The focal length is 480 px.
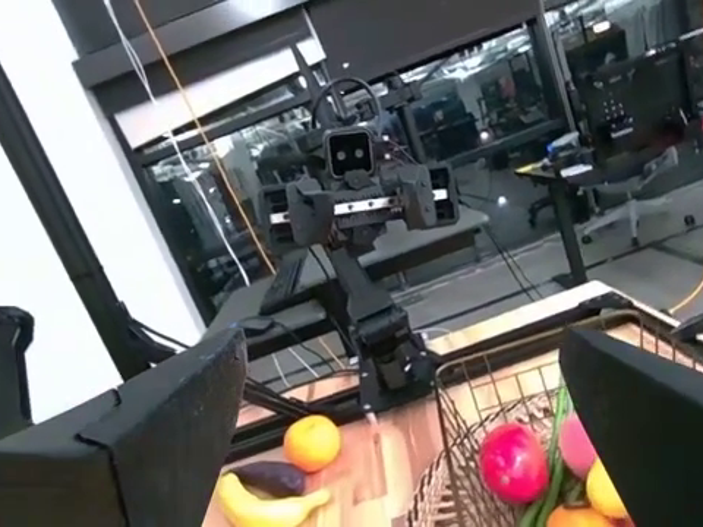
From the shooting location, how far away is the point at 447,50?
336.9cm

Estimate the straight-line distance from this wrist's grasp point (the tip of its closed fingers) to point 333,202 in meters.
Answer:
0.344

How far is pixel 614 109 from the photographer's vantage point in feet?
6.845

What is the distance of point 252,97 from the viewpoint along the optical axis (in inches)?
140.61

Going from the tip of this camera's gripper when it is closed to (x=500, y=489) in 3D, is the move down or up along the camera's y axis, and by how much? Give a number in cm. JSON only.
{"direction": "down", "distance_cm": 18.3}

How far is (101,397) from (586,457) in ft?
1.438

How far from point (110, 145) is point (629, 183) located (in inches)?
148.59

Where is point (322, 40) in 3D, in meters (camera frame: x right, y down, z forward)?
(-0.202, -1.593, 3.370)

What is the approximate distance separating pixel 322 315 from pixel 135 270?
2.768 meters

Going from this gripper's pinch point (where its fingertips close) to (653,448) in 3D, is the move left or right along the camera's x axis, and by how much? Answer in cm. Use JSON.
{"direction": "right", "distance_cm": 3.6}

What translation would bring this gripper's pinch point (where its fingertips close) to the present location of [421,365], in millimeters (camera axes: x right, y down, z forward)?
(95, 140, 626)

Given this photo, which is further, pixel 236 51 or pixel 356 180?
pixel 236 51

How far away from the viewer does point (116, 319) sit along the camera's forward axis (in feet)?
2.266

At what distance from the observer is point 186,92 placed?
3.518 metres

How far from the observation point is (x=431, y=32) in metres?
3.324

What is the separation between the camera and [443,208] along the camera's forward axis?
46.8 centimetres

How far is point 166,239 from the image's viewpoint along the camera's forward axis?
3.835m

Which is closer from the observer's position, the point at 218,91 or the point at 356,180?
the point at 356,180

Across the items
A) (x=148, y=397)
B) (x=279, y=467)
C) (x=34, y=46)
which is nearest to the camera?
(x=148, y=397)

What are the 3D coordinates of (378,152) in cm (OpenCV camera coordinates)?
(2.9, -11.6, 49.5)

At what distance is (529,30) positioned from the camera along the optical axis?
133.85 inches

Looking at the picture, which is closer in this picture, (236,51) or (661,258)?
(661,258)

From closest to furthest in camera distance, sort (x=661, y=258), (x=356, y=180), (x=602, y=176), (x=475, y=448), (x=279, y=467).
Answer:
(x=356, y=180)
(x=475, y=448)
(x=279, y=467)
(x=602, y=176)
(x=661, y=258)

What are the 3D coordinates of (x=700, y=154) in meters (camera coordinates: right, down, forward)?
(2.529, -0.791, 3.324)

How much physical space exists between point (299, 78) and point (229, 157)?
0.806 m

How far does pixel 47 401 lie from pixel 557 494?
9.941ft

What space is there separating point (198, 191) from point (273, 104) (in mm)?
891
